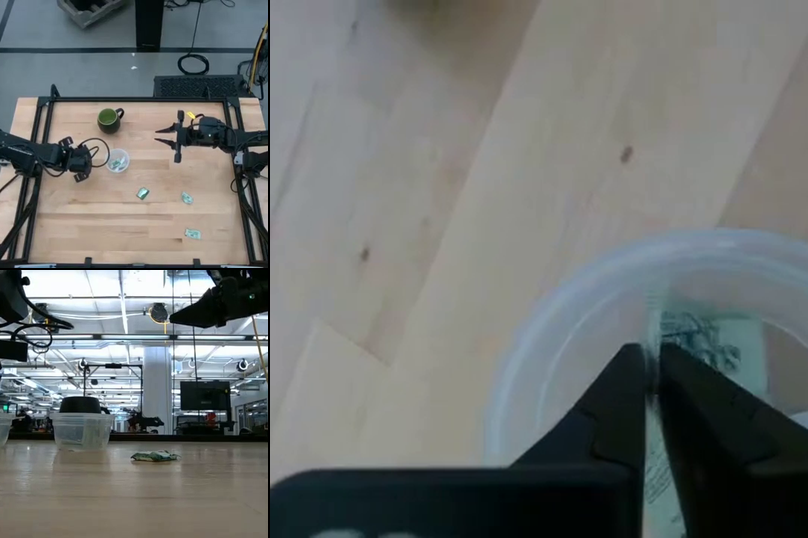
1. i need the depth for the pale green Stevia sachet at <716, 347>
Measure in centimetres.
Maybe 14.8 centimetres.
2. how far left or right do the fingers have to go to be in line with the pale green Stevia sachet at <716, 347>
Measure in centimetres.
Best guess: 2.5 centimetres right.
